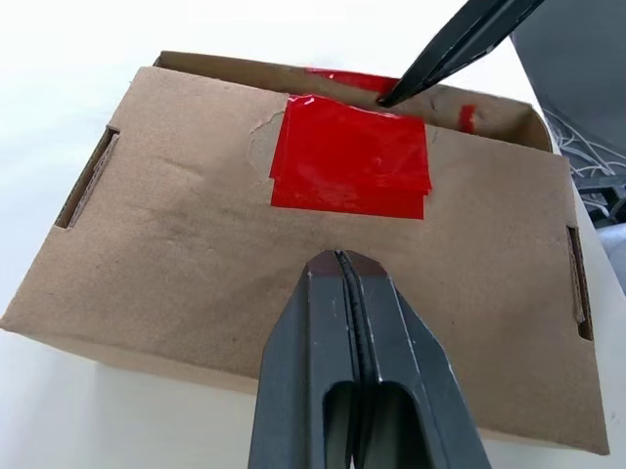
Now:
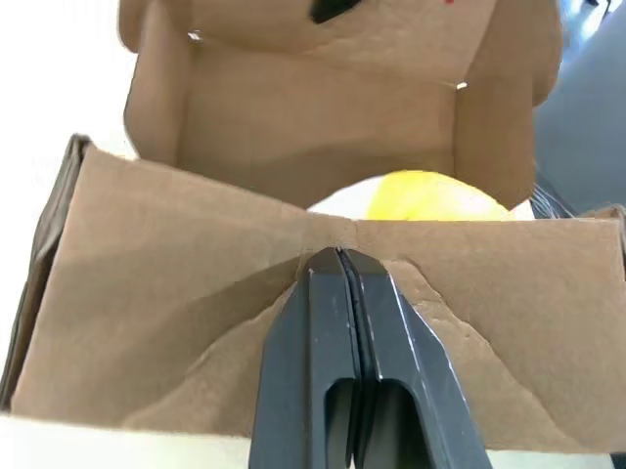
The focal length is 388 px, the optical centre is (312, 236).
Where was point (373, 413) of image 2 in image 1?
on the gripper
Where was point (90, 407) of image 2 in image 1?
out of view
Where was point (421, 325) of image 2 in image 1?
on the gripper
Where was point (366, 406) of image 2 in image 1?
on the gripper
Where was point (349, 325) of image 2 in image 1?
on the gripper
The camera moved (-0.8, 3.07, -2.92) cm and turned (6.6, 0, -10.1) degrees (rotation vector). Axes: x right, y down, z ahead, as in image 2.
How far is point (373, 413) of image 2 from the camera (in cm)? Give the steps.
Same point in image 1: it moves with the camera, so can't triangulate
Depth by eye ≈ 6.2 cm
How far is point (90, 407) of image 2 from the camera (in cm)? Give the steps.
Same point in image 1: out of view, so can't triangulate
Depth by eye ≈ 8.4 cm
